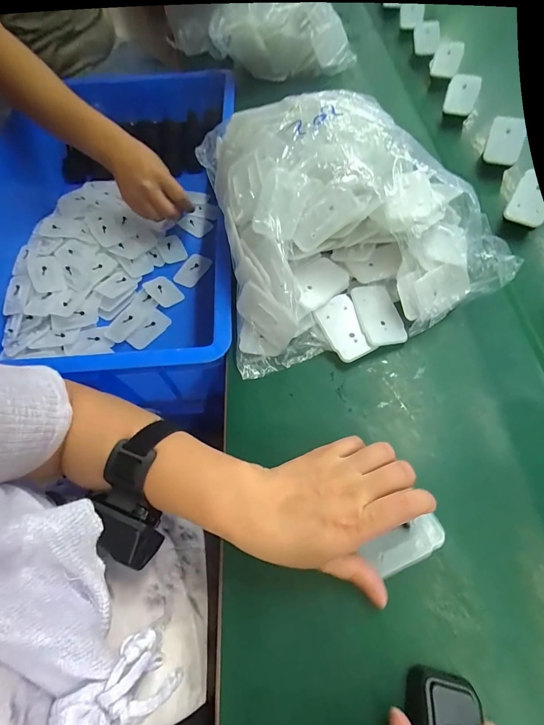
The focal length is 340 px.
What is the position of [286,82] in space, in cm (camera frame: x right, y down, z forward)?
(2.3, -44.7, 54.3)

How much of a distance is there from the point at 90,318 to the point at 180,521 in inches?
13.48

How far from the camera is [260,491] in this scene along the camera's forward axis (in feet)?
0.777

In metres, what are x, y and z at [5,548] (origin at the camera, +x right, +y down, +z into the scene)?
(-0.119, 0.084, 0.153)

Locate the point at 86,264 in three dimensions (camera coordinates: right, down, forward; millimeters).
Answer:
(-301, -159, 550)

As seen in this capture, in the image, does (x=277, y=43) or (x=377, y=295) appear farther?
(x=277, y=43)

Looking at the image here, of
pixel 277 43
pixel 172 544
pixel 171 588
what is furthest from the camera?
pixel 277 43

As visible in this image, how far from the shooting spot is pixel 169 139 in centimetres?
65.4

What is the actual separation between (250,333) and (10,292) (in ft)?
1.356

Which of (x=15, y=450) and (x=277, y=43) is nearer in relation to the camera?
(x=15, y=450)

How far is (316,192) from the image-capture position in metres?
0.312

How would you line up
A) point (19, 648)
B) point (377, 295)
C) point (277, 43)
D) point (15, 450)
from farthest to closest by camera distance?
point (277, 43) > point (377, 295) > point (15, 450) > point (19, 648)

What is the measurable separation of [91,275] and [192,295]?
0.165m

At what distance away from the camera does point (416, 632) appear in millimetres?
238

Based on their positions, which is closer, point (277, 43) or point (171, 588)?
point (171, 588)

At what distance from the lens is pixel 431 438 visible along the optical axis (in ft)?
0.972

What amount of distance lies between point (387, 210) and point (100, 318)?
43.7 centimetres

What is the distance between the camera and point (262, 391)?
33.4 centimetres

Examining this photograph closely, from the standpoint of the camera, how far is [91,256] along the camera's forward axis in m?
0.556

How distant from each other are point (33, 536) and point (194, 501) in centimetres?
9.4

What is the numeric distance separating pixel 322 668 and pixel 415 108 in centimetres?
71.8

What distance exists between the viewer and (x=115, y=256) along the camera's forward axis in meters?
0.564

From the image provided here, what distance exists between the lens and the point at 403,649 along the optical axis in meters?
0.234
